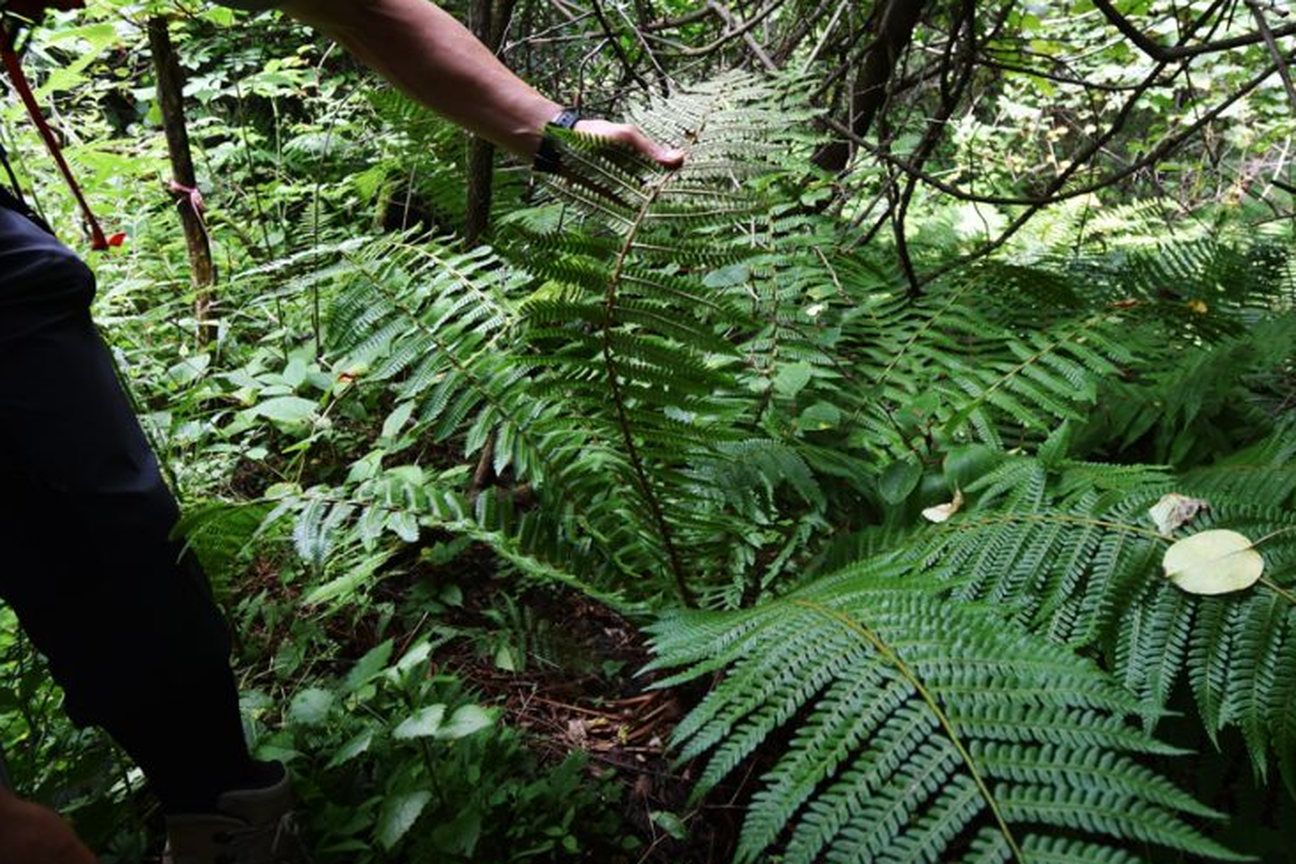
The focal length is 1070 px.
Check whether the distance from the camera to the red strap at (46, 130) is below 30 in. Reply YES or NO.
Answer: NO.
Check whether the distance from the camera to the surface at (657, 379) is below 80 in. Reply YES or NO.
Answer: YES.
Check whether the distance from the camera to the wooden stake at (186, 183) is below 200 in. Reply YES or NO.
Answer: YES.
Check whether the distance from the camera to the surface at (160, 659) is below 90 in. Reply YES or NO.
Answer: YES.
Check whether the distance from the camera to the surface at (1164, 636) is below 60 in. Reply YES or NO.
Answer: YES.
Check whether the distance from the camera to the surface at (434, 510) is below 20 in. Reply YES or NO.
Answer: NO.
